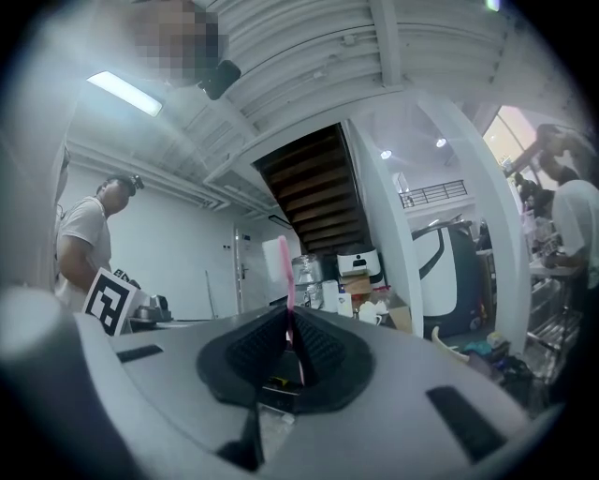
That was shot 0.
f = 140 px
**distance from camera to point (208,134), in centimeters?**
Point (208,134) sits 134 cm from the camera.

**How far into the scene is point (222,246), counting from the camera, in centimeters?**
The camera sees point (222,246) at a depth of 265 cm.

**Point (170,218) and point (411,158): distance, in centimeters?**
distance from point (170,218) to point (411,158) is roughly 809 cm

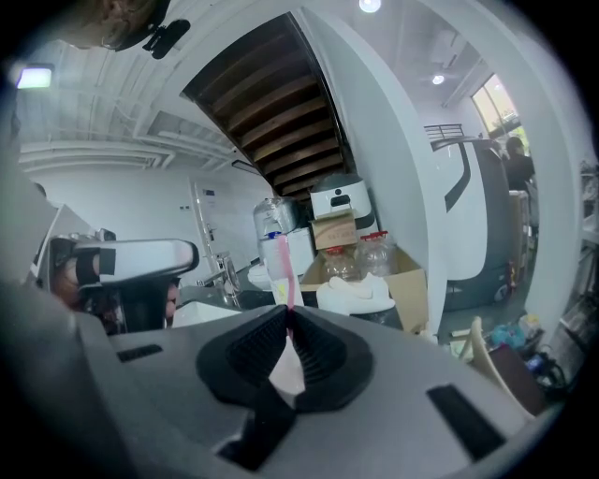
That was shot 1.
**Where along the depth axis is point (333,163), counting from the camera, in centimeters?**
The scene depth at point (333,163) is 190 cm.

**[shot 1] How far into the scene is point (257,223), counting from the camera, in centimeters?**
The camera is separated from point (257,223) by 157 cm.

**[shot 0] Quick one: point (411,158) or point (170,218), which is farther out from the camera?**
Comparing how far point (170,218) and point (411,158) are from the camera, the farther is point (411,158).

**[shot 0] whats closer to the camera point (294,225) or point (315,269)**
Comparing point (294,225) and point (315,269), the smaller distance from the camera belongs to point (315,269).

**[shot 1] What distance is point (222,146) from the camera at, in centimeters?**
Measured from the camera, point (222,146) is 201 cm away.

